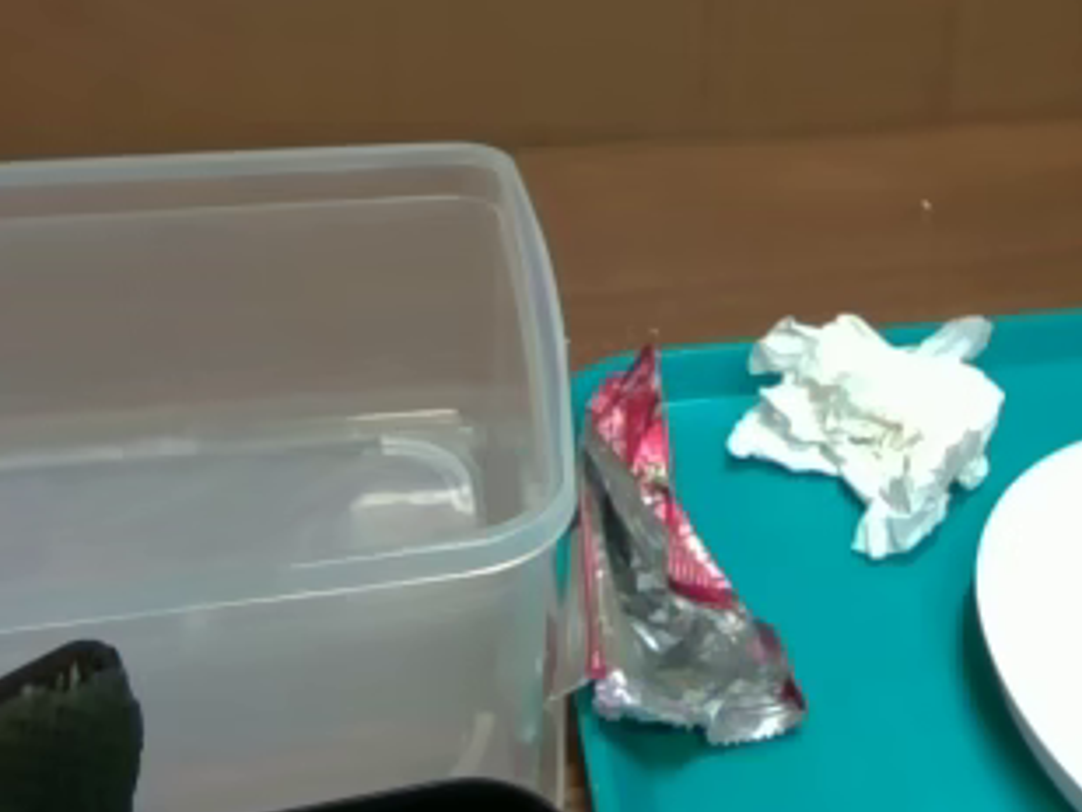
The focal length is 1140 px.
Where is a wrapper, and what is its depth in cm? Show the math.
Position in the image: (653, 589)
Opposite edges: (583, 434), (717, 742)
Size in the image = √((717 - 583)² + (742 - 434)²) = 336 px
Real size ≈ 9.6 cm
Distance from the camera = focal length · real size / size in the image = 1140 · 9.6 / 336 = 32.6 cm
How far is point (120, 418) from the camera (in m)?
0.378
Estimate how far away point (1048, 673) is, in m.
0.298
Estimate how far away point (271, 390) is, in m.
0.384
